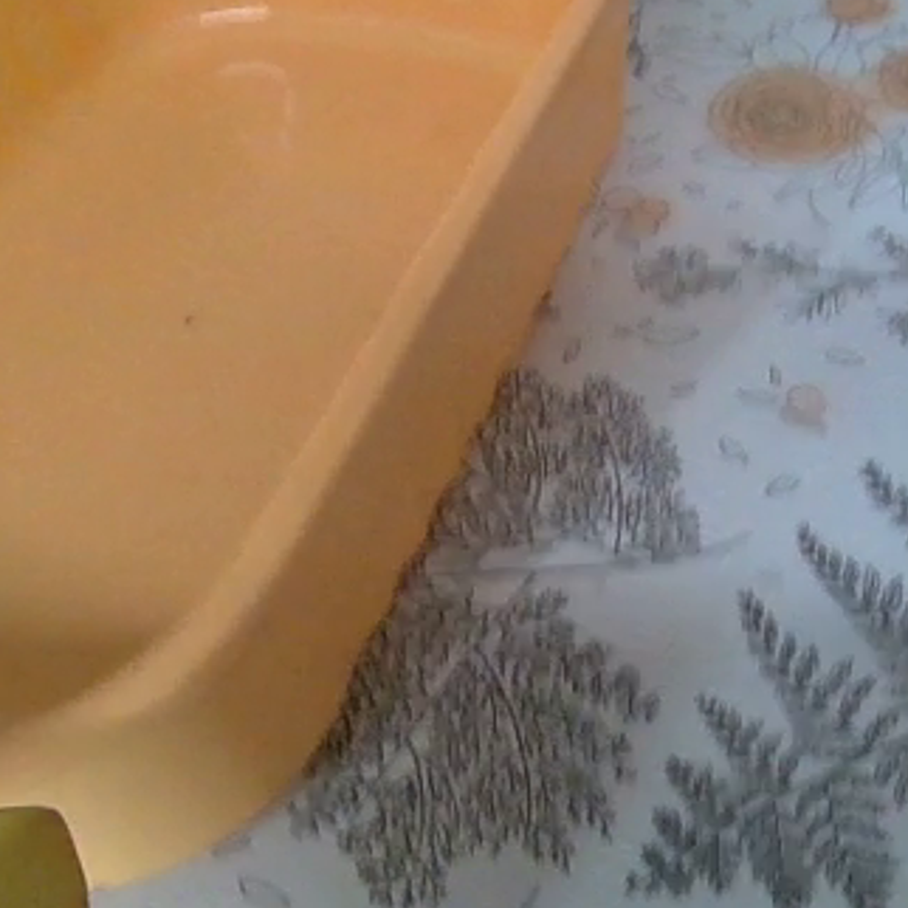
Distance from the jaw tips to the orange tub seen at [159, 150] along the approach axis?
(A) 20.6cm
(B) 30.3cm
(A)
What side-to-side motion aligns the claw with the orange tub?
(A) 11.2cm right
(B) 11.2cm left
(B)
